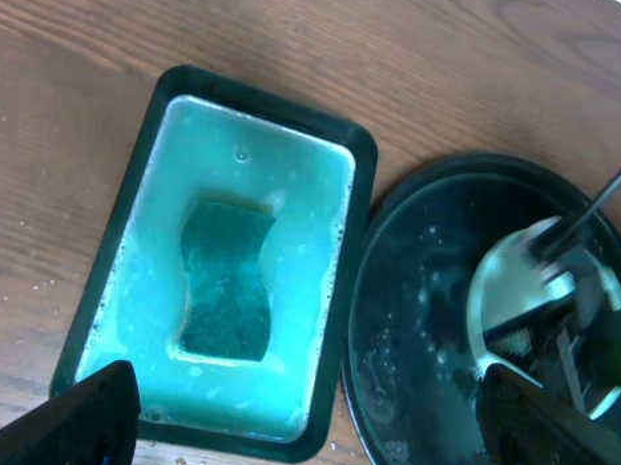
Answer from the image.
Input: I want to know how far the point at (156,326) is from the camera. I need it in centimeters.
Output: about 32.0 centimeters
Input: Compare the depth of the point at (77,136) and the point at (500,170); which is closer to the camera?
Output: the point at (77,136)
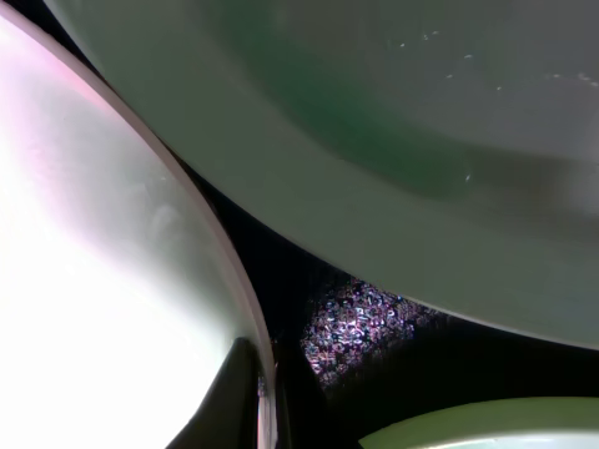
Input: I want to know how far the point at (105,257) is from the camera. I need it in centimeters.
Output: about 9.2 centimeters
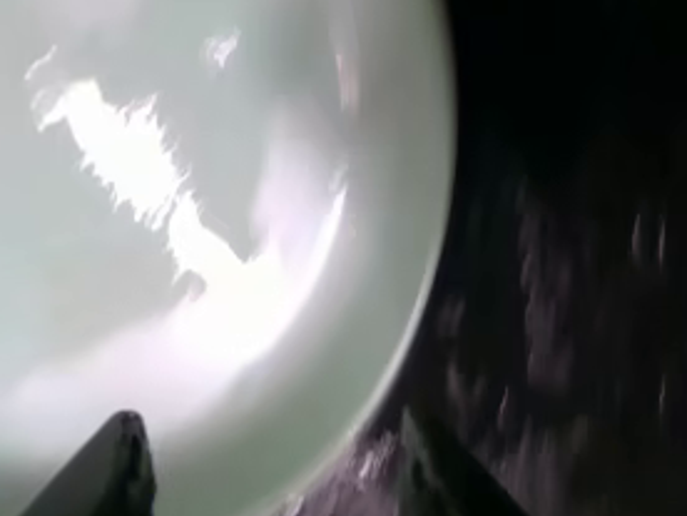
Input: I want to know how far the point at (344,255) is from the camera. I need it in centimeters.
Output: about 14.0 centimeters
